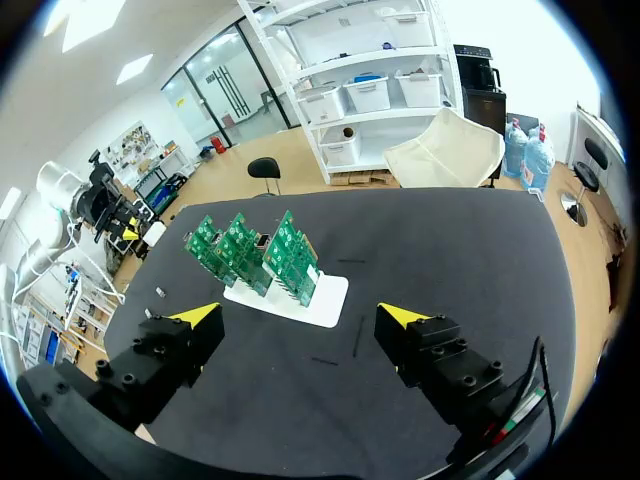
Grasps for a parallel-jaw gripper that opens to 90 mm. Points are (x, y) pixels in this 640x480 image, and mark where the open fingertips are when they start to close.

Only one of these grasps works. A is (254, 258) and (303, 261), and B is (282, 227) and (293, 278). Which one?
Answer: A

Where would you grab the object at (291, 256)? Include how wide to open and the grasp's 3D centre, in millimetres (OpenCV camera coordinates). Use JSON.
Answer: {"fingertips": [[256, 280], [308, 220]], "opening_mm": 90, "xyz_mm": [-25, 18, 229]}

